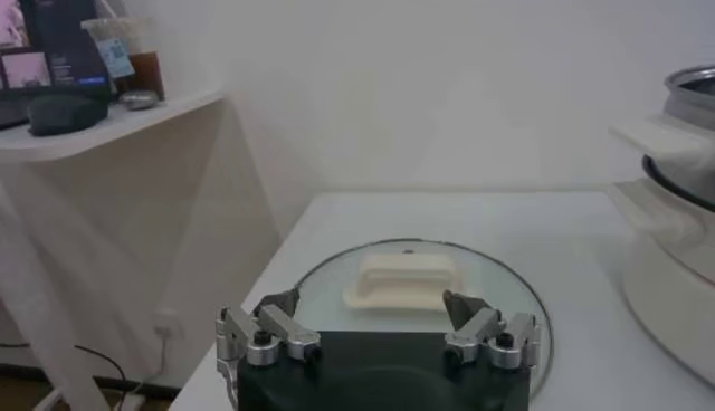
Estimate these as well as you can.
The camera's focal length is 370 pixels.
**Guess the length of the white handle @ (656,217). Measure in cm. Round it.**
8

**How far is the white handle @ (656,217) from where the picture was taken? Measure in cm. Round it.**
28

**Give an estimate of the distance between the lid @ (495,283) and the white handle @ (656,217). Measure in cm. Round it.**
18

